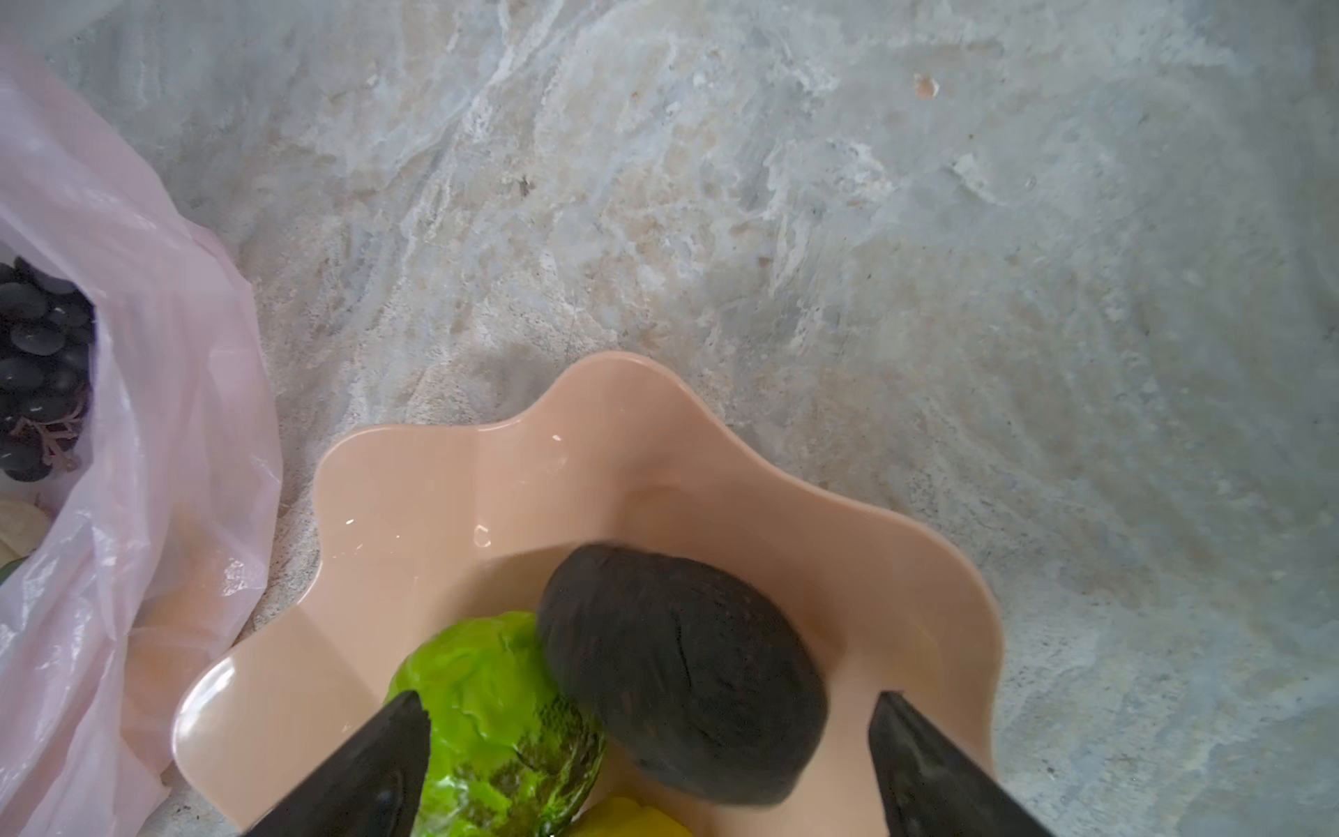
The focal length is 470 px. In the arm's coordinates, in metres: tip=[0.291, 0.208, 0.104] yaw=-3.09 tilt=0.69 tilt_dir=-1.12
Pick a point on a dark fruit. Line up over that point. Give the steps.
Dark fruit: pixel (682, 673)
Going straight down, the gripper lands at: (683, 665)
Gap right in the picture ≈ 0.000 m
Gap up in the picture ≈ -0.002 m
Picture right, in the arm's axes = (cos(yaw), sin(yaw)) = (cos(-3.09), sin(-3.09)) = (-0.999, -0.052)
Picture up, in the arm's axes = (-sin(yaw), cos(yaw)) = (0.052, -0.999)
Move = gap right × picture right + gap up × picture up = 0.000 × (-0.999, -0.052) + (-0.002) × (0.052, -0.999) = (0.000, 0.002) m
Goal = tip + move = (0.291, 0.208) + (0.000, 0.002) = (0.291, 0.210) m
Length of the move = √(0.000² + 0.002²) = 0.002 m
Already lined up (within 0.02 m)? 0.002 < 0.02, so yes
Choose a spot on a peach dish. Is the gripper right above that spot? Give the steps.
Peach dish: pixel (448, 520)
Going straight down, the gripper lands at: (683, 665)
Gap right in the picture ≈ -0.092 m
Gap up in the picture ≈ 0.039 m
Picture right, in the arm's axes = (cos(yaw), sin(yaw)) = (cos(-3.09), sin(-3.09)) = (-0.999, -0.052)
Picture up, in the arm's axes = (-sin(yaw), cos(yaw)) = (0.052, -0.999)
Move = gap right × picture right + gap up × picture up = -0.092 × (-0.999, -0.052) + 0.039 × (0.052, -0.999) = (0.094, -0.034) m
Goal = tip + move = (0.291, 0.208) + (0.094, -0.034) = (0.385, 0.174) m
Length of the move = √(0.094² + (-0.034)²) = 0.100 m
Lined up (within 0.02 m)? 0.100 ≥ 0.02, so no
